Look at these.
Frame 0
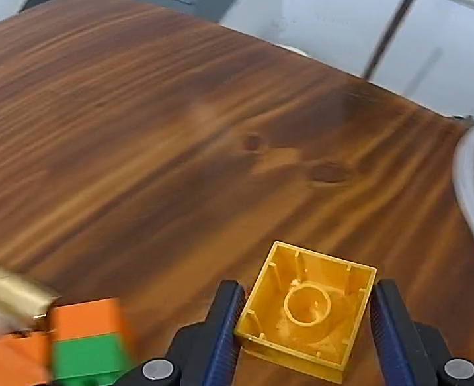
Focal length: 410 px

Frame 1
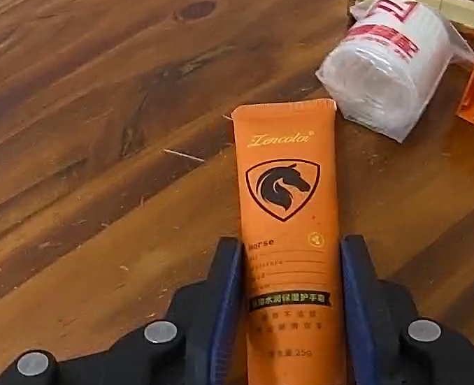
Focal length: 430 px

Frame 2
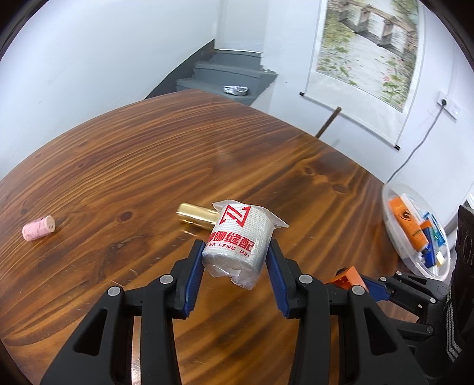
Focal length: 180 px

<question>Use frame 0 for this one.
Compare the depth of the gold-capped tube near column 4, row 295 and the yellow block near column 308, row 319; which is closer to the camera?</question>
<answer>The yellow block</answer>
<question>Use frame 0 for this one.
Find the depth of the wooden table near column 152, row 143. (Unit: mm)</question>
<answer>319 millimetres</answer>
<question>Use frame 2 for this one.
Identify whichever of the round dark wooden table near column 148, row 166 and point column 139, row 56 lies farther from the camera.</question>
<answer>Point column 139, row 56</answer>
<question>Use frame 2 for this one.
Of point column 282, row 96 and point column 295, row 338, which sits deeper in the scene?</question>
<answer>Point column 282, row 96</answer>
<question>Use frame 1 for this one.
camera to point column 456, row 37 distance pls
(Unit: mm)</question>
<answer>138 millimetres</answer>
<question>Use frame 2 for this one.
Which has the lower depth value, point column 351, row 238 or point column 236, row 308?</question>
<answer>Point column 236, row 308</answer>
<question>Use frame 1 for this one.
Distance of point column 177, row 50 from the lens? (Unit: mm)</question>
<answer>186 millimetres</answer>
